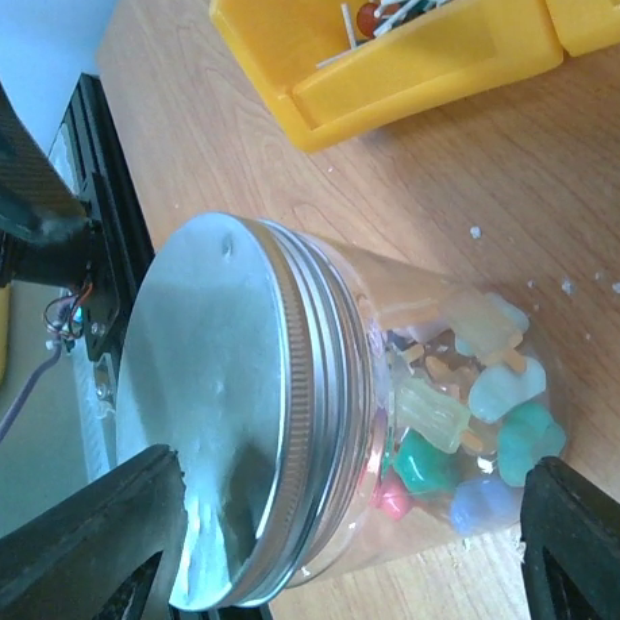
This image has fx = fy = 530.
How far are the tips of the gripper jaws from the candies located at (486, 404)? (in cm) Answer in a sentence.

Distance is 4.3 centimetres.

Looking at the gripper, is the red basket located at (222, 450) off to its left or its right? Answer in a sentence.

I can't spot any red basket.

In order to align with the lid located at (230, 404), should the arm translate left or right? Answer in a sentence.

I'd say left.

